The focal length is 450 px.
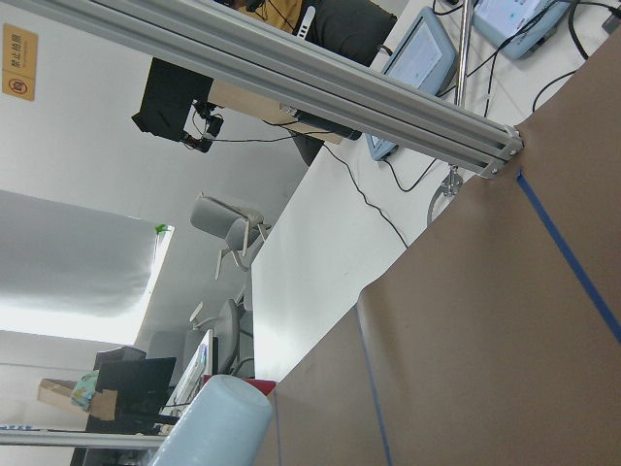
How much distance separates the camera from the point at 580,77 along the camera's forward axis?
1.679ft

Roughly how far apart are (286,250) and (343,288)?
1.446 feet

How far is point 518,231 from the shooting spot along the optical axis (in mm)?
546

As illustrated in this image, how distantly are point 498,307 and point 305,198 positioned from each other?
969 millimetres

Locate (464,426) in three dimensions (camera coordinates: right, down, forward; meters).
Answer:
(0.191, 0.244, 0.561)

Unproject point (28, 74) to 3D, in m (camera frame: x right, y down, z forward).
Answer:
(-1.513, -0.841, 2.389)

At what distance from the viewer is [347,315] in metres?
0.870

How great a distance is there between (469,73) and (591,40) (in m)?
0.239

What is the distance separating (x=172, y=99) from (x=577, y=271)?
3.317 ft

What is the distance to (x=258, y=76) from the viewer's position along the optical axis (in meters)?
0.449

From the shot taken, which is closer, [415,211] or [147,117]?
[415,211]

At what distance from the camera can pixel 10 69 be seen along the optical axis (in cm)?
235.6

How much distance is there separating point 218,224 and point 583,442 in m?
2.420

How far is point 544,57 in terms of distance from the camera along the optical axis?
697 mm

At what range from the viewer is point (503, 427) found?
51.1 centimetres

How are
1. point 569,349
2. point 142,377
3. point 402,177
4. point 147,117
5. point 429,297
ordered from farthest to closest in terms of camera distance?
point 142,377, point 147,117, point 402,177, point 429,297, point 569,349

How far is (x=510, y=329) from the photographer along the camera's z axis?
1.734 ft

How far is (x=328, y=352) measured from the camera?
904 millimetres

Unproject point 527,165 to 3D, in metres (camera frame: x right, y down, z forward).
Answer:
(0.266, -0.081, 0.554)

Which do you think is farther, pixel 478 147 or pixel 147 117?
pixel 147 117

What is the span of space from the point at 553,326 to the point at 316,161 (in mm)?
1045

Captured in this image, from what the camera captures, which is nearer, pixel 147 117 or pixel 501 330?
pixel 501 330

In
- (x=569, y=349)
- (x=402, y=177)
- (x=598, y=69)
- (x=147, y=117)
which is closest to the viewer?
(x=569, y=349)
